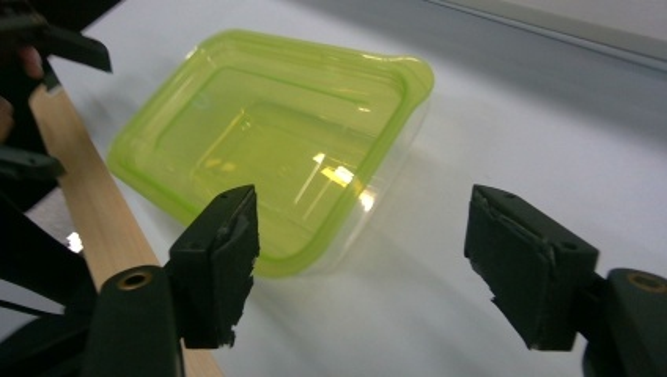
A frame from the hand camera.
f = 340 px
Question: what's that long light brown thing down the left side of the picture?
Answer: it looks like a strip of wood or a wood-coloured edge.

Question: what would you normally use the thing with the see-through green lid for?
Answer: it's normally used for storing food and keeping it fresh.

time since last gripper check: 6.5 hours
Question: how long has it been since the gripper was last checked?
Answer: it's been 6.5 hours since the last gripper check.

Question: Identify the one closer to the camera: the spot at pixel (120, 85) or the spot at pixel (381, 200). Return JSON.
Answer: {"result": "spot at pixel (381, 200)"}

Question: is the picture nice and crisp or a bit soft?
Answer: it's a bit soft and grainy, though you can still make things out.

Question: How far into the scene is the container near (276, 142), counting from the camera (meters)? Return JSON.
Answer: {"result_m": 0.224}

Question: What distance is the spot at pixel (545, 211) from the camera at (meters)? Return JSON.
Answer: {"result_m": 0.153}

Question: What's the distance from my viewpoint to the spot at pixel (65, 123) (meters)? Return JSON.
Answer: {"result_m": 0.353}

